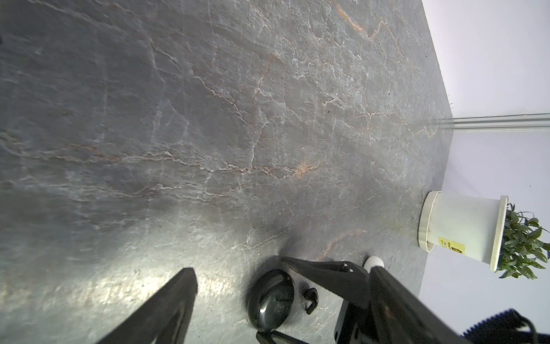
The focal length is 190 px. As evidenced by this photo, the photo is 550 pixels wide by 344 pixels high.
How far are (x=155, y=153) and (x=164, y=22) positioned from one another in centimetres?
7.1

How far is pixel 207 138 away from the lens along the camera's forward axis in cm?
13.5

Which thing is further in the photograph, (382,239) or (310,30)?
(382,239)

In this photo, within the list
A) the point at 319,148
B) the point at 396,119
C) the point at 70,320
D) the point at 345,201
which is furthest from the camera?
the point at 396,119

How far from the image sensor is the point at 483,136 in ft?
2.14

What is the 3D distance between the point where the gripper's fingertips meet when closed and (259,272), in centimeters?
9.5

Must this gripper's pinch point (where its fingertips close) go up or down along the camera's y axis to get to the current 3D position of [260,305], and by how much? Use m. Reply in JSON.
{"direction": "down", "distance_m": 0.057}

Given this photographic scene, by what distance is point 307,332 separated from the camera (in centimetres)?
23.8

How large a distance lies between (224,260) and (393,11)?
0.38 metres

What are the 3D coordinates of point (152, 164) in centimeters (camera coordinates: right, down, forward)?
(-7.6, -0.3, 11.6)

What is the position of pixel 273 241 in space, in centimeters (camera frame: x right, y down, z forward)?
(-0.5, 6.5, 18.6)

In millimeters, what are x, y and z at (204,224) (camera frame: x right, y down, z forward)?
(-54, 38, 141)

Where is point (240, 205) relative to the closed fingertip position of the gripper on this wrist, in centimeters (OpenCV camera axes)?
(-3.0, -2.3, 6.4)

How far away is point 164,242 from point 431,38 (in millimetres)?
577

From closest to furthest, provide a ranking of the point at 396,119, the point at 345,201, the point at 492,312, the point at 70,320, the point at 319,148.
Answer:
the point at 70,320, the point at 319,148, the point at 345,201, the point at 396,119, the point at 492,312

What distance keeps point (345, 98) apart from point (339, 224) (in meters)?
0.15

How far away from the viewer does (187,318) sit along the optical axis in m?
0.09

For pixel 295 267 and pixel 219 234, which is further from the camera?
pixel 295 267

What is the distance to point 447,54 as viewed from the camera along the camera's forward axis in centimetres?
46.3

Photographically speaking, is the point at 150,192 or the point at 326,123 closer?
the point at 150,192

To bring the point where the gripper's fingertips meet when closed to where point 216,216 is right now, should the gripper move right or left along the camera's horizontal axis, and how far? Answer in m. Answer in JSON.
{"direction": "left", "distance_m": 0.046}

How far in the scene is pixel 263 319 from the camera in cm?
16.4

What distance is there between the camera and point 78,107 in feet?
0.31

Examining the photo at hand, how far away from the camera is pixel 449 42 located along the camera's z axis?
1.432 feet

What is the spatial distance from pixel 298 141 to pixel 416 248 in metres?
0.54

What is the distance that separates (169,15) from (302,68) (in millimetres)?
113

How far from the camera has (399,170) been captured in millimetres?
376
